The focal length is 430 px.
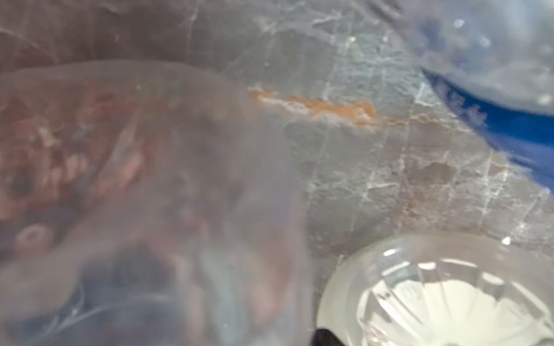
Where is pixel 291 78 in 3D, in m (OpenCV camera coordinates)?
(0.003, -0.021, 0.103)

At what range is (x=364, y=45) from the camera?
110 mm

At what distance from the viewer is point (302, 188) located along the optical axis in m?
0.119

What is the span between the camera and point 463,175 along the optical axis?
0.494 feet

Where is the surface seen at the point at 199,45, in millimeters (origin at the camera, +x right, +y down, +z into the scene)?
(-16, -25, 87)

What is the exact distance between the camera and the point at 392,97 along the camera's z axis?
0.401 ft

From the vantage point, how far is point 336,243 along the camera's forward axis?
0.134m

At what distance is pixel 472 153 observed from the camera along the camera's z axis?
0.149 meters

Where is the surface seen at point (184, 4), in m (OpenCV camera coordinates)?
(-0.018, -0.031, 0.081)

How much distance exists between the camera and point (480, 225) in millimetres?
166

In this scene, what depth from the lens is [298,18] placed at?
9.7 centimetres

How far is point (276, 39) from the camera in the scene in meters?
0.096
